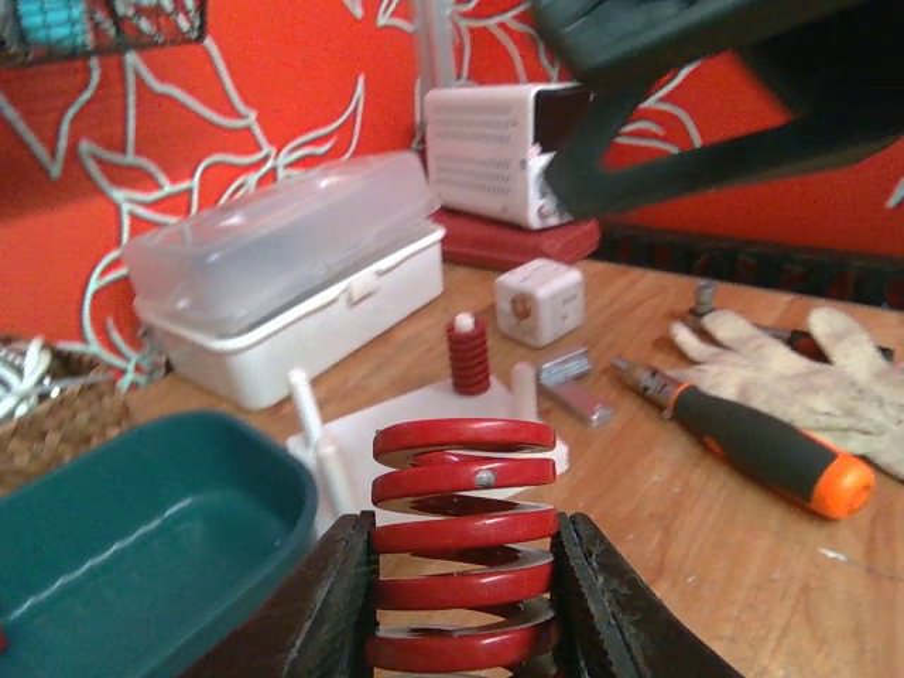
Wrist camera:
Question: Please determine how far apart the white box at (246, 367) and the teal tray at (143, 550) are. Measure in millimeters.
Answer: Around 143 mm, point to point.

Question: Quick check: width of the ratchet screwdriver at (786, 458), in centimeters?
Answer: Just about 3.5 cm.

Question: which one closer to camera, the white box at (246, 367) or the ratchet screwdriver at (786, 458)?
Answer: Pretty sure it's the ratchet screwdriver.

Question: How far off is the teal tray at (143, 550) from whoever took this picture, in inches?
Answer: 13.0 in.

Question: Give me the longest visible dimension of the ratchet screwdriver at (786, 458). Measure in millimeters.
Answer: It comes to about 185 mm.

